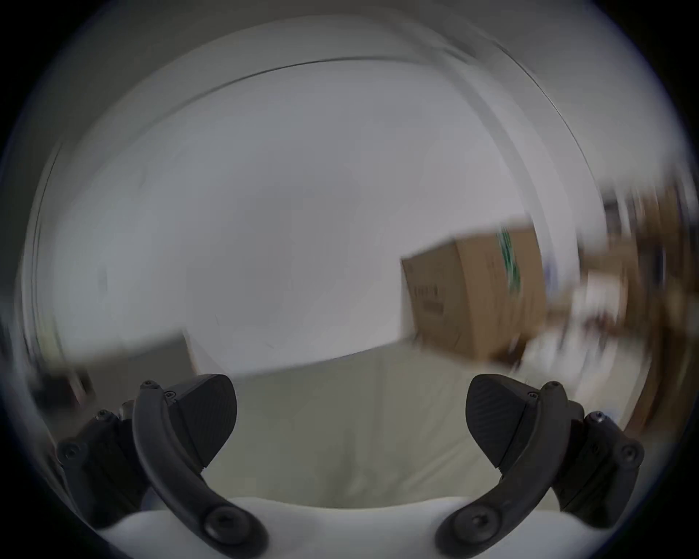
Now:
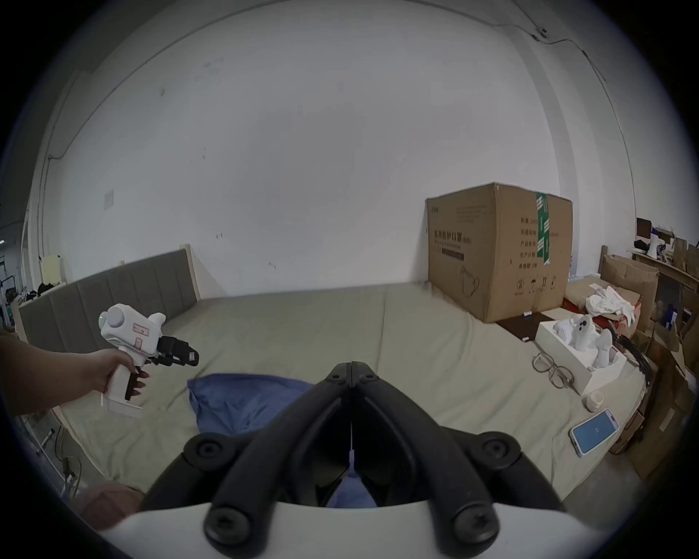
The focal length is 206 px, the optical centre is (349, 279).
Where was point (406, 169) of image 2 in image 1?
[378, 236]
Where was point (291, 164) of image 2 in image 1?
[273, 247]
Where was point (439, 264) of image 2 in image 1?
[424, 315]
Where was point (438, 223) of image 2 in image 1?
[416, 281]
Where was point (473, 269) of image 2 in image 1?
[454, 319]
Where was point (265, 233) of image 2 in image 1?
[258, 314]
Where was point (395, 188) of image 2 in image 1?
[371, 256]
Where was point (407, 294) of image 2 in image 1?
[399, 353]
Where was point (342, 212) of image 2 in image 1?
[326, 287]
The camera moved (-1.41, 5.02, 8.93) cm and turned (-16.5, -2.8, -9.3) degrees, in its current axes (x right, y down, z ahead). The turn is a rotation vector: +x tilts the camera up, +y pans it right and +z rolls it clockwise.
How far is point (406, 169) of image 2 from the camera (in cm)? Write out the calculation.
Same point in image 1: (378, 236)
Lens distortion: too large to triangulate
Depth by eye ~ 104.7 cm
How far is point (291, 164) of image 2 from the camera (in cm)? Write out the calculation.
Same point in image 1: (273, 247)
Lens distortion: too large to triangulate
Depth by eye ~ 101.8 cm
